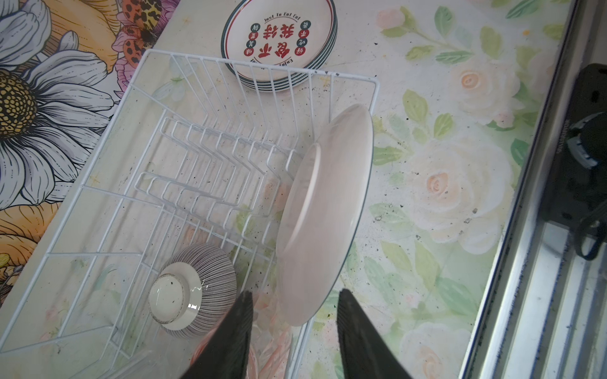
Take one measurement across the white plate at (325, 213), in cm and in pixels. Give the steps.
Physical size ≈ 16.5 cm
Edge pixels: (287, 322), (356, 104)
Size in pixels = √((356 - 287)² + (322 - 104)²) = 229 px
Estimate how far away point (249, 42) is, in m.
0.385
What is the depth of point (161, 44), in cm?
48.3
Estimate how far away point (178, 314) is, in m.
0.237
